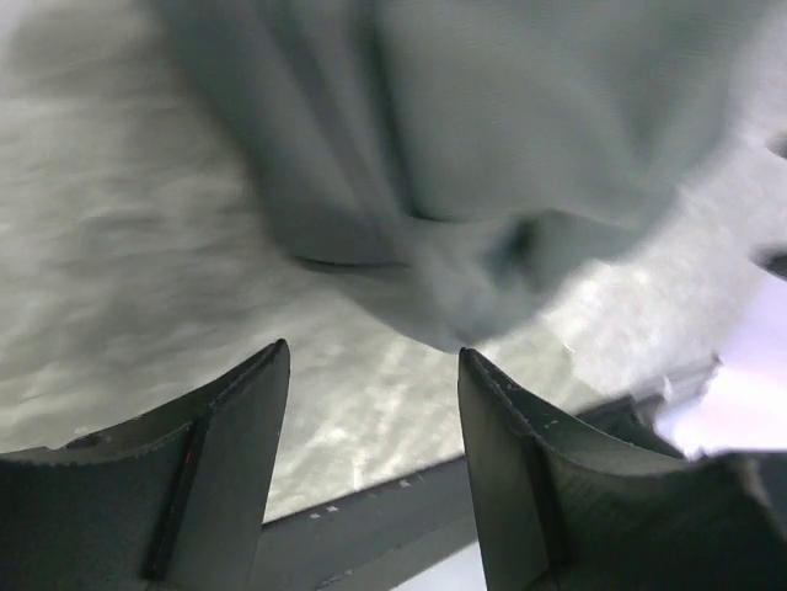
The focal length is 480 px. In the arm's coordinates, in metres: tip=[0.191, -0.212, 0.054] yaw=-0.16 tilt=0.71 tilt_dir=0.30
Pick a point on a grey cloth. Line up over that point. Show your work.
Grey cloth: at (449, 150)
Spot straight below the gripper: (300, 290)
Offset right in the picture ≈ 0.028 m
Offset up in the picture ≈ 0.058 m
Picture right, in the arm's axes = (cos(yaw), sin(yaw)) = (cos(-0.16), sin(-0.16)) = (0.987, -0.159)
Picture up, in the arm's axes = (-sin(yaw), cos(yaw)) = (0.159, 0.987)
Move = offset right · picture right + offset up · picture up = 0.028 · (0.987, -0.159) + 0.058 · (0.159, 0.987) = (0.037, 0.053) m
Goal = tip + move = (0.191, -0.212) + (0.037, 0.053) = (0.228, -0.159) m
Length of the move = √(0.037² + 0.053²) = 0.065 m
Lined up before the move (within 0.02 m)? 0.065 ≥ 0.02, so no
